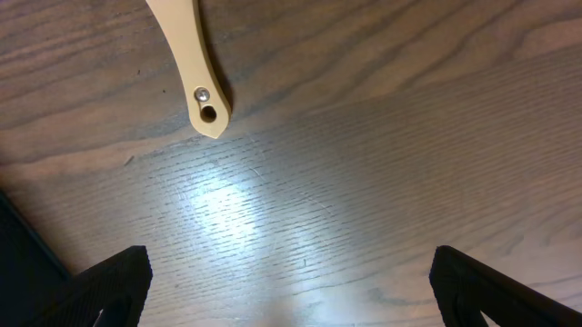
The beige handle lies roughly 14.8 centimetres from the fingertips.
